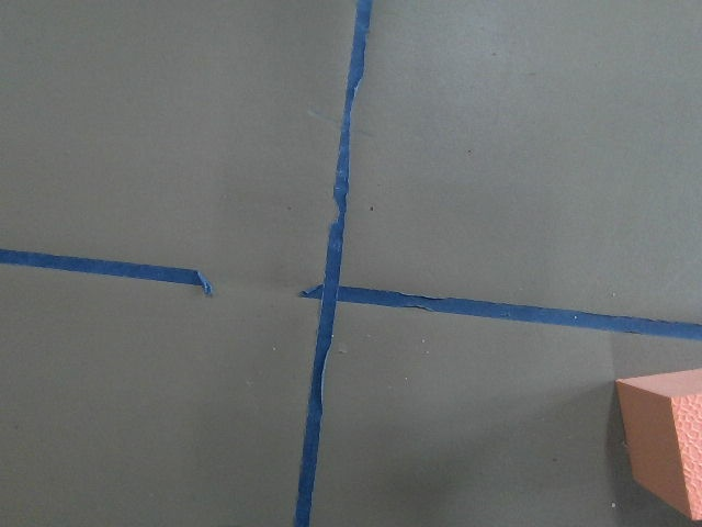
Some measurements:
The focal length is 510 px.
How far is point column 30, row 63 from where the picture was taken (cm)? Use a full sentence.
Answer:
Point column 30, row 63 lies at roughly 35.9 cm from the camera.
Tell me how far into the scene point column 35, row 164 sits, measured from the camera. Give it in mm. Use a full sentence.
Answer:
From the lens, point column 35, row 164 is about 353 mm away.
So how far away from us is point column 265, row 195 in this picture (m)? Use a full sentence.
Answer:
The distance between the lens and point column 265, row 195 is 0.338 m.
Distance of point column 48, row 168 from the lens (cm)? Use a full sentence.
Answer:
From the viewpoint of this photo, point column 48, row 168 is 35.2 cm away.
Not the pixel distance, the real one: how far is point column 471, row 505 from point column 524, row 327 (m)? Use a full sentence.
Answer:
The actual distance between point column 471, row 505 and point column 524, row 327 is close to 0.114 m.
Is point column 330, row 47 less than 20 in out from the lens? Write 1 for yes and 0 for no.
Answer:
1
